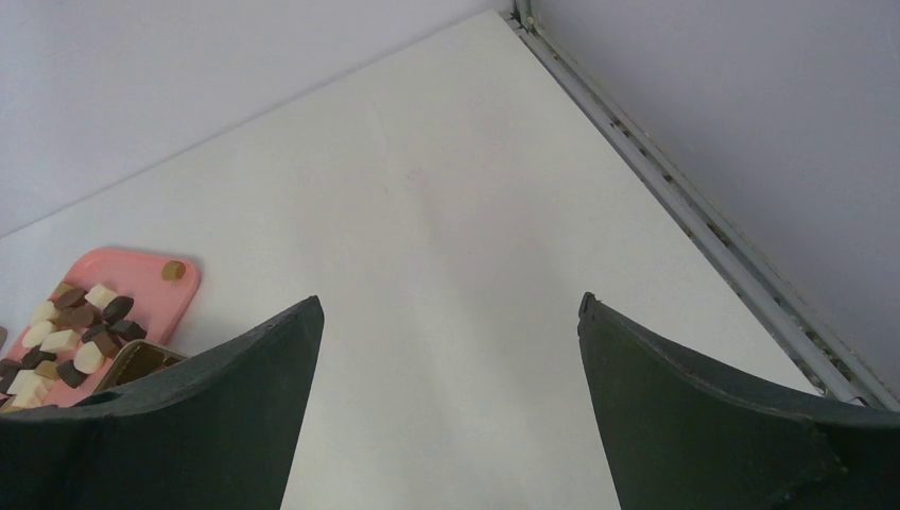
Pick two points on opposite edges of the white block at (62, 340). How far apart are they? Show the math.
Real size ≈ 4.5 cm
Edge pixels: (41, 345), (78, 338)
Size in the image = √((78 − 41)² + (345 − 338)²) = 38 px
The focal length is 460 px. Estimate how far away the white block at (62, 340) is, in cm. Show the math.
Distance from the camera = focal length × real size / size in the image = 460 × 4.5 / 38 = 54.5 cm
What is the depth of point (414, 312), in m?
0.45
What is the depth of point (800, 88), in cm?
32.6
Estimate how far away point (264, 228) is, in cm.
56.0
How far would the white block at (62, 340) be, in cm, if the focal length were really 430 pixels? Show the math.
Distance from the camera = focal length × real size / size in the image = 430 × 4.5 / 38 = 50.9 cm
